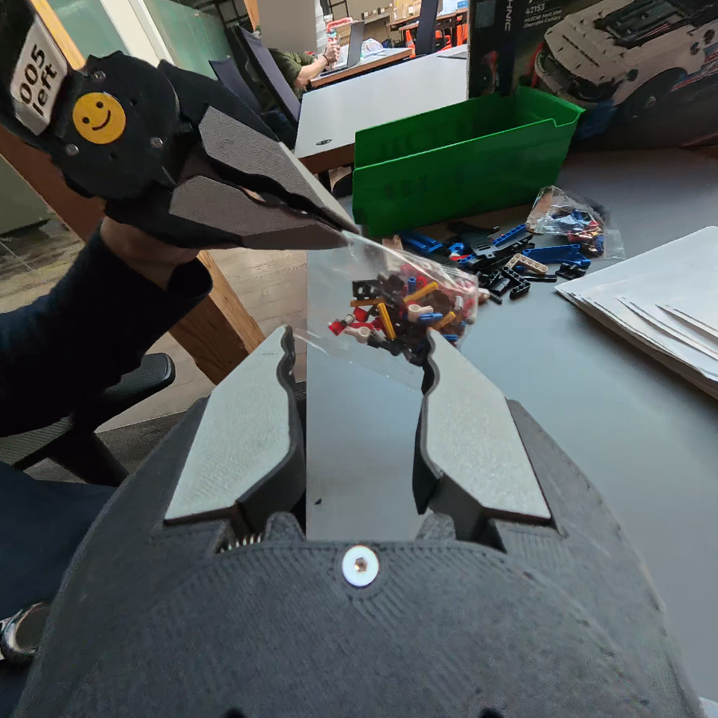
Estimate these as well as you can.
1. Is point (473, 212) farther from the camera than point (599, 479), or is it the other way around? Format: JSON
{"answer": "point (473, 212)"}
2. What's the camera depth reading for point (442, 463)? Measure in inches. Format: JSON
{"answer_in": 2.8}
3. Point (129, 45) vs point (517, 141): how much deeper into the scene is the first? Measure in inches. Format: JSON
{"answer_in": 109.1}
